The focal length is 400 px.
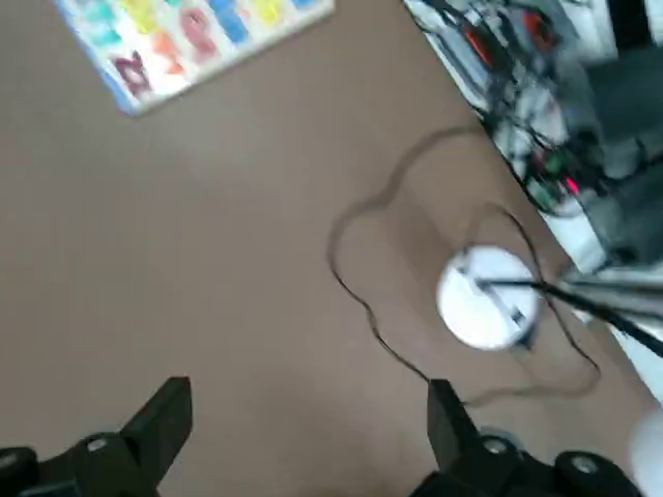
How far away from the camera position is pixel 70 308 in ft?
1.560

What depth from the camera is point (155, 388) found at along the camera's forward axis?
49.0 centimetres

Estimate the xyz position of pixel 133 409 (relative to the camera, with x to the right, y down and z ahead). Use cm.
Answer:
(-24.4, 18.9, 48.6)

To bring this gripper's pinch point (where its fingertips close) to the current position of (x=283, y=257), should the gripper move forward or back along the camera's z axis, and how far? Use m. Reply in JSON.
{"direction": "forward", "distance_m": 0.359}

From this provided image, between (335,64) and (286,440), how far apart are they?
493 millimetres

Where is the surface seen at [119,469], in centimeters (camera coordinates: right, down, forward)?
(-4.5, 4.5, 8.4)

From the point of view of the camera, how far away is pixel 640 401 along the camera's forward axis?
592 millimetres

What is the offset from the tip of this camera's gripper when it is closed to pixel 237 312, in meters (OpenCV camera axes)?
(-0.112, 0.022, 0.350)

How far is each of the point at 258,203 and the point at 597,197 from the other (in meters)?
0.435

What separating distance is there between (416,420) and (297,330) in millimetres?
205

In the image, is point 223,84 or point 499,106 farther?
point 499,106

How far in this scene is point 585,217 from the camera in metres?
0.535

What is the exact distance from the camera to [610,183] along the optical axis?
499mm

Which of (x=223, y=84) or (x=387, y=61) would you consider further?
(x=387, y=61)

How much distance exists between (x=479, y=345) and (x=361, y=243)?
0.698 feet

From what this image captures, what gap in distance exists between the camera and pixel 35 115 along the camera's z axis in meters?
0.470

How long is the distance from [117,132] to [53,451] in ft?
1.277

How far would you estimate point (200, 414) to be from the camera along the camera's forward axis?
0.498m

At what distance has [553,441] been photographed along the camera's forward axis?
0.571 meters

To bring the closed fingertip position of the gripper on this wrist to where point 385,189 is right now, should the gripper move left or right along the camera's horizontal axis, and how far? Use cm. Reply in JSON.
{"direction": "right", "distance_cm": 7.8}

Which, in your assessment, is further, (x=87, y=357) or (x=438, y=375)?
(x=438, y=375)

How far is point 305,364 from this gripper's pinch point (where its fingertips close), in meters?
0.376

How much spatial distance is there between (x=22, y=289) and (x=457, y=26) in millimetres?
634

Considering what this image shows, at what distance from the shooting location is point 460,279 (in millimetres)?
545

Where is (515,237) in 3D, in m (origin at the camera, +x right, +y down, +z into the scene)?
(0.256, -0.023, 0.564)
